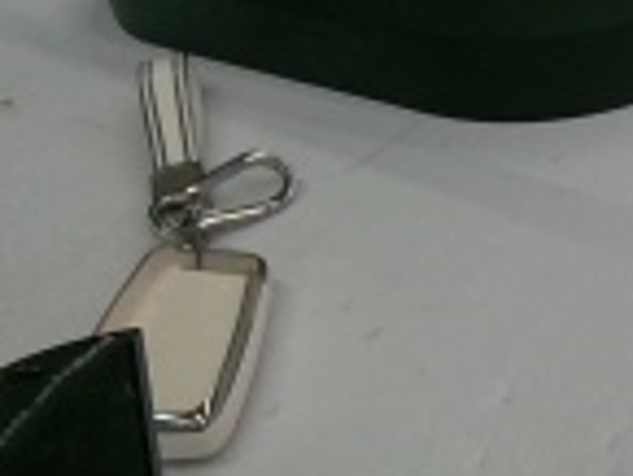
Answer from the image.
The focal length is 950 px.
1. Can you tell how far the spot at pixel x=443, y=338 is from the camera? Use meters.
0.236m.
2. Looking at this photo, what's the depth of the spot at pixel x=211, y=220? Use meters.
0.297m.
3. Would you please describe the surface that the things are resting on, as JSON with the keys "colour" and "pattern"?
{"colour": "light grey", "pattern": "mostly plain"}
4. I'm trying to figure out if the white key fob @ x=189, y=347 or the spot at pixel x=587, y=425 is closer to the camera. Which?
The spot at pixel x=587, y=425.
5. is the spot at pixel x=395, y=268 further away than 0.1m from cam
Return a boolean.
True
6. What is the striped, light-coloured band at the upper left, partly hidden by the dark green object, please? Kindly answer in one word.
Strap
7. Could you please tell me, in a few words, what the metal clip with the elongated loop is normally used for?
Attaching or holding keys
